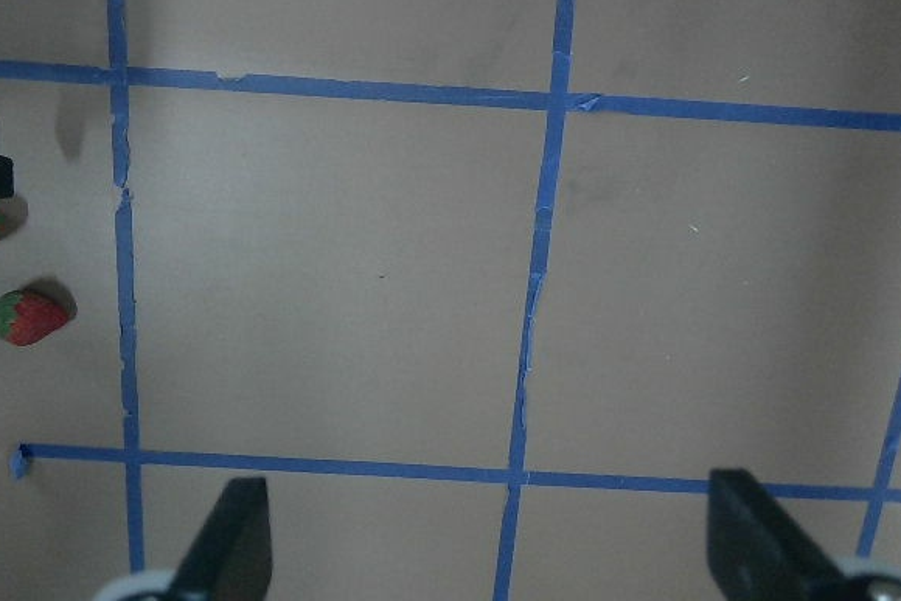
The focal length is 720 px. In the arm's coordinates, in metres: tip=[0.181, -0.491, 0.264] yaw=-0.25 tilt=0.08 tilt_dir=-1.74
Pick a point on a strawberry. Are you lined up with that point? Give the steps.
Strawberry: pixel (25, 317)
Spot straight below the gripper: (451, 246)
Offset right in the image ≈ -0.239 m
Offset up in the image ≈ -0.030 m
Image right, in the arm's axes = (cos(yaw), sin(yaw)) = (cos(-0.25), sin(-0.25)) = (0.969, -0.247)
Image up, in the arm's axes = (-sin(yaw), cos(yaw)) = (0.247, 0.969)
Move = offset right × image right + offset up × image up = -0.239 × (0.969, -0.247) + (-0.030) × (0.247, 0.969) = (-0.239, 0.030) m
Target = tip + move = (0.181, -0.491) + (-0.239, 0.030) = (-0.058, -0.461) m
Distance to move = √((-0.239)² + 0.030²) = 0.241 m
Lined up (within 0.02 m)? 0.241 ≥ 0.02, so no
